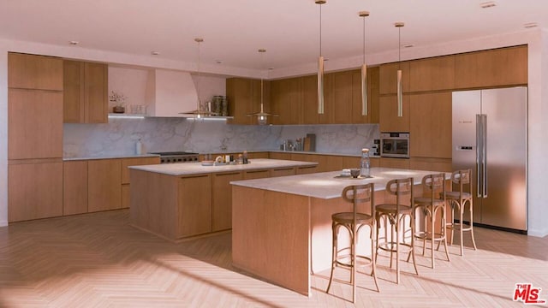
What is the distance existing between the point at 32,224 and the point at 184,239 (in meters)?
2.46

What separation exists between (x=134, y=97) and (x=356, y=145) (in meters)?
4.18

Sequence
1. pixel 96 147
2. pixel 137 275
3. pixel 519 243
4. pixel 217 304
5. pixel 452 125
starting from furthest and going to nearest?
1. pixel 96 147
2. pixel 452 125
3. pixel 519 243
4. pixel 137 275
5. pixel 217 304

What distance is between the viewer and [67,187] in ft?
22.6

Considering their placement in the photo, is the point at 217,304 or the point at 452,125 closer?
the point at 217,304

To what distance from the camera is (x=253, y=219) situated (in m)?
4.20

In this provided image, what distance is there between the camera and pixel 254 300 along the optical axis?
11.7 ft

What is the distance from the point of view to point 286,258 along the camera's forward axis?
389 cm

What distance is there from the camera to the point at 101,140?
7816 millimetres

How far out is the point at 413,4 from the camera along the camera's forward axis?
15.0 ft

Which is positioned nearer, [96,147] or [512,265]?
[512,265]

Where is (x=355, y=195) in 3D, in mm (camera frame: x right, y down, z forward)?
(637, 323, 3545)

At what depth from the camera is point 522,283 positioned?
3.95 m

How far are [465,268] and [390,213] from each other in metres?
0.97

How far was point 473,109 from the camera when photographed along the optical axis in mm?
6070

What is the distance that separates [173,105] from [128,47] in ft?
5.22

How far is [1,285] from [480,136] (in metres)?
5.66

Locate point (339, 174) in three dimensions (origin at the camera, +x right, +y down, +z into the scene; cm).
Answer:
(72, 23, 502)

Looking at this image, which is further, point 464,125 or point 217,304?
point 464,125

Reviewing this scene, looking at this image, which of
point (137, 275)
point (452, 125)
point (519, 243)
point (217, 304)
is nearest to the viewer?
point (217, 304)

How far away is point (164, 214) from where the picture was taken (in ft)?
18.2

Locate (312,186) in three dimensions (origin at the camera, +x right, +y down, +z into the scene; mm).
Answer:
(340, 287, 4062)

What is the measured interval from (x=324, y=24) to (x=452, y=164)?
269 cm
